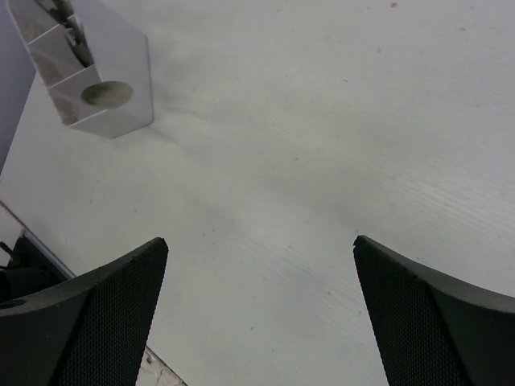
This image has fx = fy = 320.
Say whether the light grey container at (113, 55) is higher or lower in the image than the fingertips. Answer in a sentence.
The light grey container at (113, 55) is higher in the image.
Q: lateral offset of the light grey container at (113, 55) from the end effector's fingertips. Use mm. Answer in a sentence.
The arm's lateral step to align the jaws with the light grey container at (113, 55) is 187 millimeters to the left.
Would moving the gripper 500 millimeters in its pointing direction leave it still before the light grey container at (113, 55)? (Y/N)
N.
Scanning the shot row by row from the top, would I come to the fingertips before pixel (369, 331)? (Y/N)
Y.
